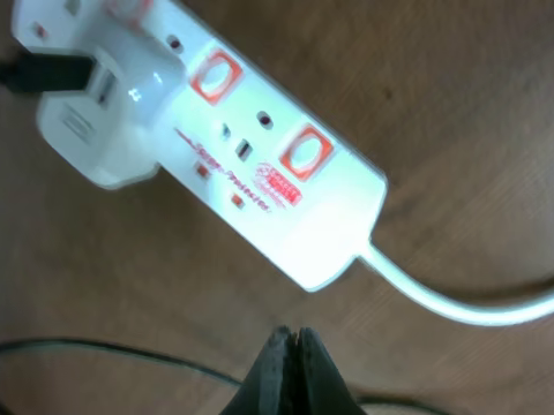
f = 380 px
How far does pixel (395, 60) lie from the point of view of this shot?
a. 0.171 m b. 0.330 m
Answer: a
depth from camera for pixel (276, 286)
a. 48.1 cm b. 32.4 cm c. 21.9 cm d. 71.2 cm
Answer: c
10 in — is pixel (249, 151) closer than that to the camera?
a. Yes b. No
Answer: a
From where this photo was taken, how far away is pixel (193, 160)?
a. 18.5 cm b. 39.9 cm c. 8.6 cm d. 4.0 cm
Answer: a
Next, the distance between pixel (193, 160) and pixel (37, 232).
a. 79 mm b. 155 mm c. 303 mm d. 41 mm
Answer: b
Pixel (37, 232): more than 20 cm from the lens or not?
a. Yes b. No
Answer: a
